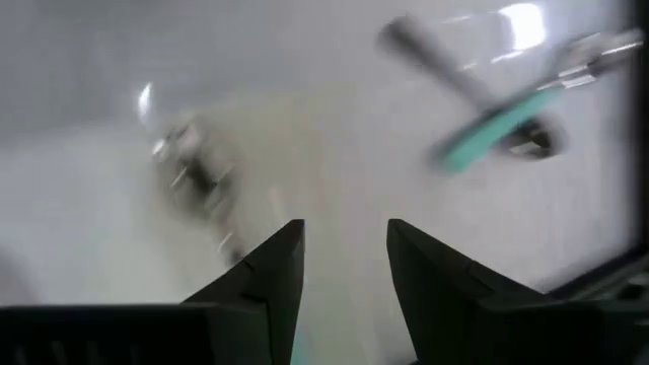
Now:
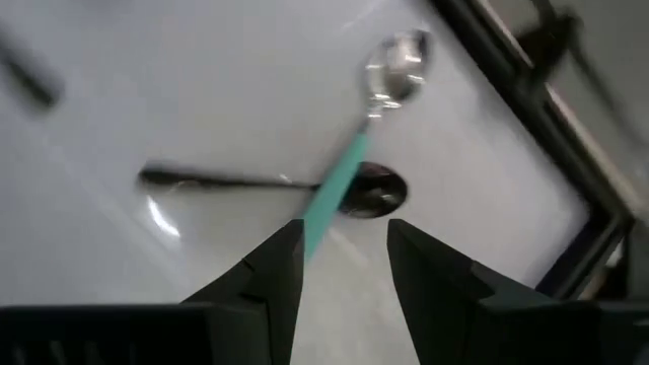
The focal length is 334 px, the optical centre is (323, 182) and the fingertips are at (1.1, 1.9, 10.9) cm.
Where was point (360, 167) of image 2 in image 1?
[527, 119]
